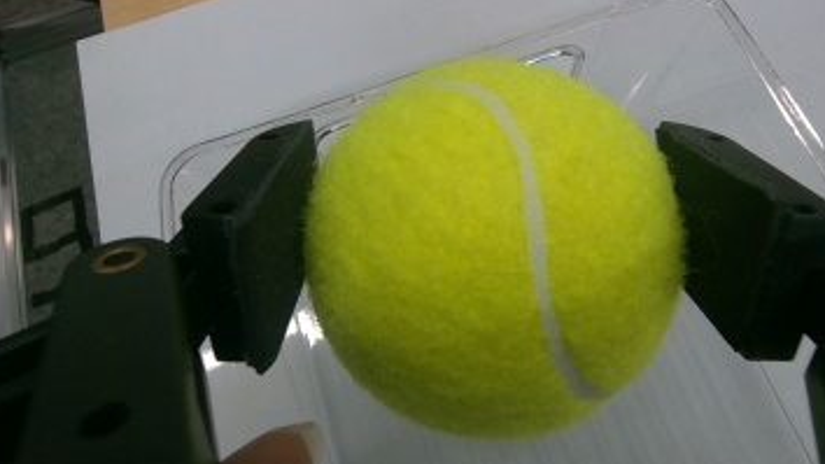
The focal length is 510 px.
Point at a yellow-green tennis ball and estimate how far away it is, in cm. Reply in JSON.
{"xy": [495, 241], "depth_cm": 7.7}
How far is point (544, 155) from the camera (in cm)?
8.2
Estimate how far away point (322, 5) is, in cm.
23.8
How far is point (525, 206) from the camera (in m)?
0.078
